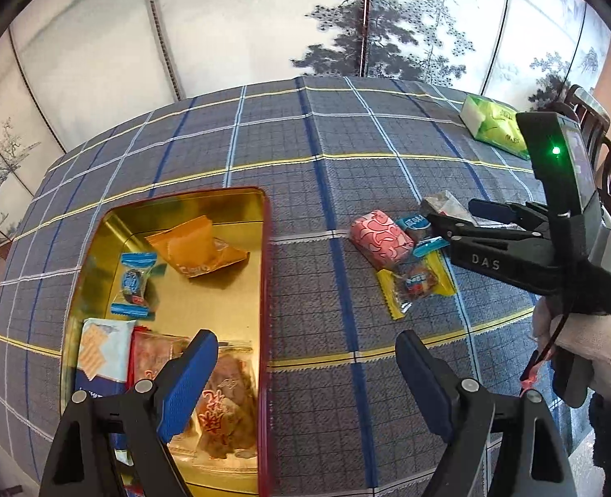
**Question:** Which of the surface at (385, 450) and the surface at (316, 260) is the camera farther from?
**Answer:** surface at (316, 260)

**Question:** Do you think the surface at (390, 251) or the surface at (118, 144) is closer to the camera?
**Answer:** surface at (390, 251)

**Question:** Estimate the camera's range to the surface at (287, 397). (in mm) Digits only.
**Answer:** 159

